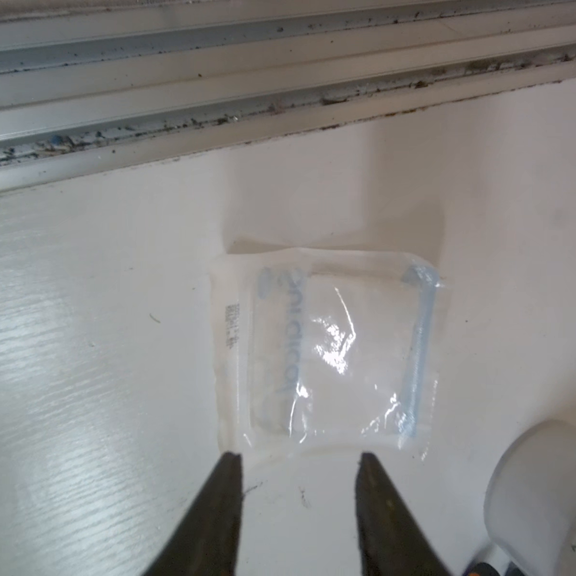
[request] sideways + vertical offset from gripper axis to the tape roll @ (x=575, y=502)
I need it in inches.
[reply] Move 5.9 inches right and 3.5 inches down.
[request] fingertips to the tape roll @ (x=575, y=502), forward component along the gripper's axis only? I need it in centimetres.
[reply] Estimated 4.3 centimetres.
